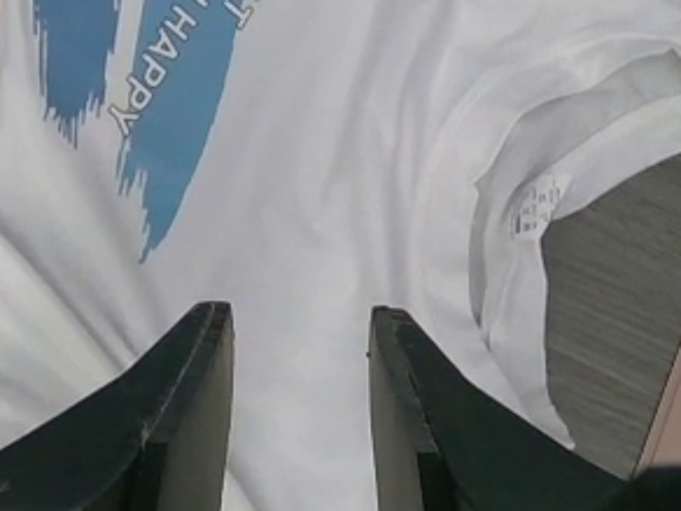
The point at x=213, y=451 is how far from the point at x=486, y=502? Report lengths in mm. 59 millimeters
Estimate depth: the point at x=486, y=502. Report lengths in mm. 70 millimeters
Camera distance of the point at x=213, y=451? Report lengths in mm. 122 millimeters
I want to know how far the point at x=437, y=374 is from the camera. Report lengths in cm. 11.1 centimeters
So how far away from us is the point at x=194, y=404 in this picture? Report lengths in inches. 4.1 inches
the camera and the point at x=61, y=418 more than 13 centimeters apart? No
